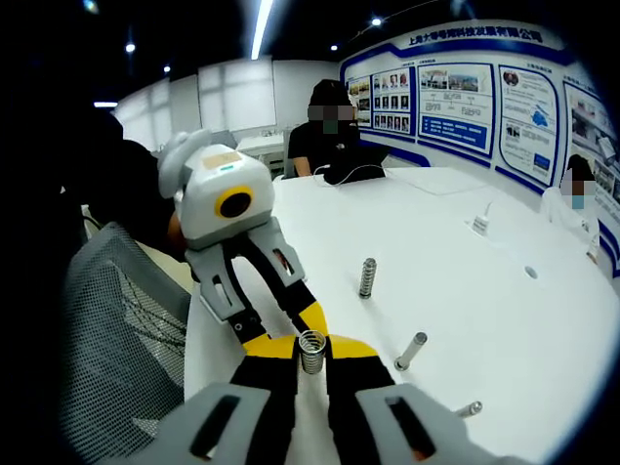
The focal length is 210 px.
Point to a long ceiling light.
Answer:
(262, 27)

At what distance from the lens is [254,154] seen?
73.27 inches

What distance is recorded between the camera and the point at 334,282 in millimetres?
277

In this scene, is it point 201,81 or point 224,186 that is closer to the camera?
point 224,186

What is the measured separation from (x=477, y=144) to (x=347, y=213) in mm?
2169

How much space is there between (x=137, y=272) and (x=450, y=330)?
0.402 m

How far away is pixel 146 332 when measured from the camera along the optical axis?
0.169m

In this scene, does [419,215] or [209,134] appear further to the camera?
[419,215]

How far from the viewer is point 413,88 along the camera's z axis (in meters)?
2.059

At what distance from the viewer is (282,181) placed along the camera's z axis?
2.305 feet

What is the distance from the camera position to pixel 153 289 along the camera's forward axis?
0.213 metres

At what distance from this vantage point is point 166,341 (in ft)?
0.617

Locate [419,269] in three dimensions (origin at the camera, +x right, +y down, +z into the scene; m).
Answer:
(0.170, 0.056, 0.285)

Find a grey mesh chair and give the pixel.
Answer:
(115,321)

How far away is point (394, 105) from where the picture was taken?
2549 millimetres

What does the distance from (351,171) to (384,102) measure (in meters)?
3.099

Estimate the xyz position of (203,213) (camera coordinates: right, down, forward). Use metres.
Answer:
(-0.067, -0.012, 0.118)

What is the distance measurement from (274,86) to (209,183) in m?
4.777
